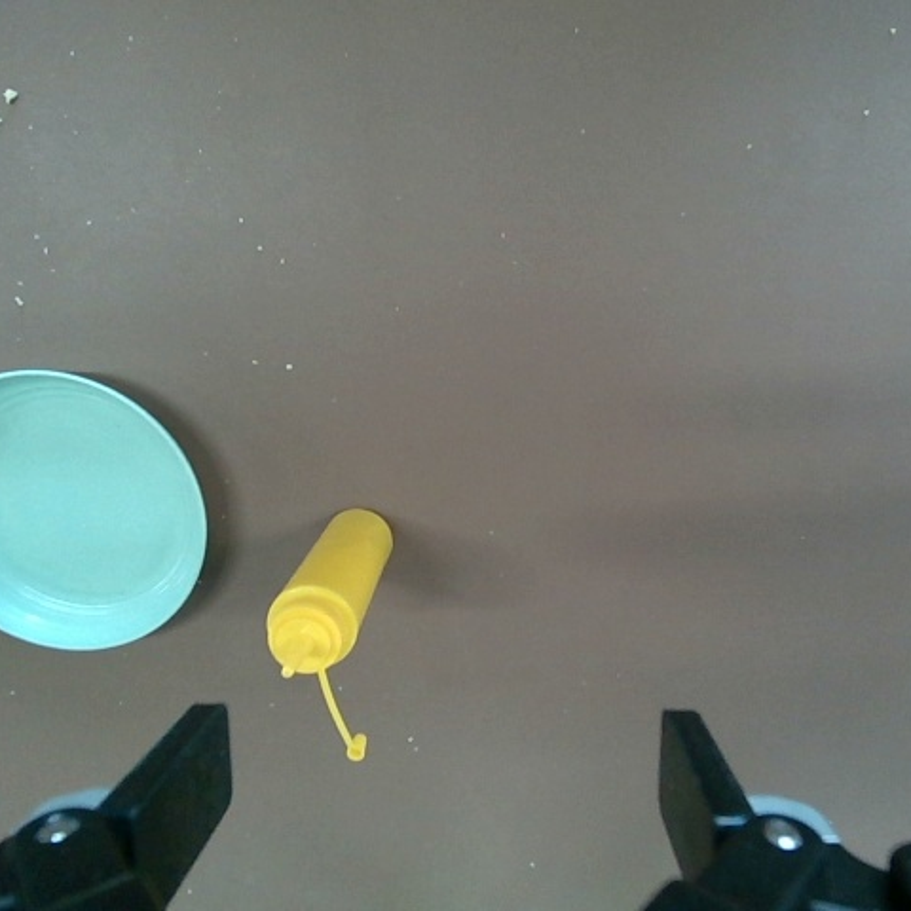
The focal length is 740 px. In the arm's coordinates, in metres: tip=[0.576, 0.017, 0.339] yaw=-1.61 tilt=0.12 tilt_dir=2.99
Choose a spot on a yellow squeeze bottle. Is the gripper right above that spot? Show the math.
Yellow squeeze bottle: pixel (316, 617)
Spot straight below the gripper: (485, 430)
Offset right in the picture ≈ -0.085 m
Offset up in the picture ≈ -0.069 m
Picture right, in the arm's axes = (cos(yaw), sin(yaw)) = (cos(-1.61), sin(-1.61)) = (-0.039, -0.999)
Picture up, in the arm's axes = (-sin(yaw), cos(yaw)) = (0.999, -0.039)
Move = offset right × picture right + offset up × picture up = -0.085 × (-0.039, -0.999) + (-0.069) × (0.999, -0.039) = (-0.066, 0.088) m
Goal = tip + move = (0.576, 0.017) + (-0.066, 0.088) = (0.510, 0.105) m
Length of the move = √((-0.066)² + 0.088²) = 0.110 m
Lined up (within 0.02 m)? 0.110 ≥ 0.02, so no
